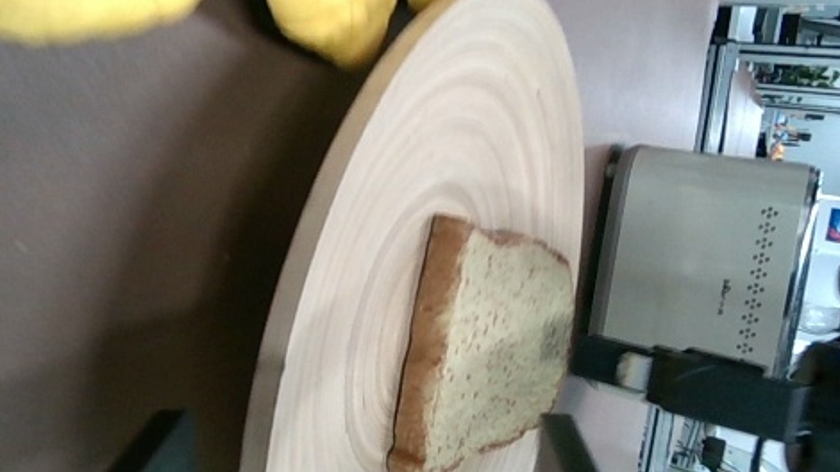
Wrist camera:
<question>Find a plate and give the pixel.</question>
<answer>(420, 211)</answer>
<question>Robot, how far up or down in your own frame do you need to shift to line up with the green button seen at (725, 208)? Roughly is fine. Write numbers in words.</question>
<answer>Not in the image</answer>
